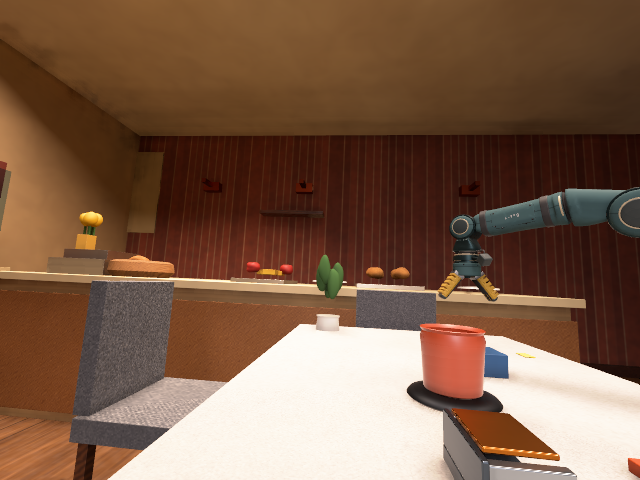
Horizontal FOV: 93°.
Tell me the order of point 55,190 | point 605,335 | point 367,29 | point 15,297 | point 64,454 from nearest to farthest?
point 64,454, point 15,297, point 367,29, point 55,190, point 605,335

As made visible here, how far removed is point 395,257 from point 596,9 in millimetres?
2999

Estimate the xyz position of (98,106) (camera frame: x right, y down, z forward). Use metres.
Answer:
(-2.984, -1.799, 4.133)

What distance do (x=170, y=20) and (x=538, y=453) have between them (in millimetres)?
3534

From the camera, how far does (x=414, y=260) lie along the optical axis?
4262 millimetres

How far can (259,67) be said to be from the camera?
3224 mm

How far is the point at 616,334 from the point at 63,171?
7.126 meters

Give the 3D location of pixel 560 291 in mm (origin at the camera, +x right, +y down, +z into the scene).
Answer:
(3152, 675, 4021)

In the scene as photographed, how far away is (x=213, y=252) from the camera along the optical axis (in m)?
4.570

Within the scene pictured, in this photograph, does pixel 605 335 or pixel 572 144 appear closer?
pixel 605 335

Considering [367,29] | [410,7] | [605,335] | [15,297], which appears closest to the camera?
[15,297]

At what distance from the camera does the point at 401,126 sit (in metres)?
4.287

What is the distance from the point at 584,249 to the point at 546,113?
184.9 centimetres

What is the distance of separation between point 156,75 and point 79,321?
108.64 inches

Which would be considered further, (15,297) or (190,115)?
(190,115)

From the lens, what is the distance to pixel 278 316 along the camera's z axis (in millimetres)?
1938

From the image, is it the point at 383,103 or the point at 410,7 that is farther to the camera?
the point at 383,103

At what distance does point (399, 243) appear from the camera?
4315 mm

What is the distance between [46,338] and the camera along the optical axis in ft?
6.803

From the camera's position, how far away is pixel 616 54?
2828 millimetres

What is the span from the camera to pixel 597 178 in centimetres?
417.0

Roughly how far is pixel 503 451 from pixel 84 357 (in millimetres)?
1206

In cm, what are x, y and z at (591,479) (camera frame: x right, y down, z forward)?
(31.4, 27.7, 35.4)
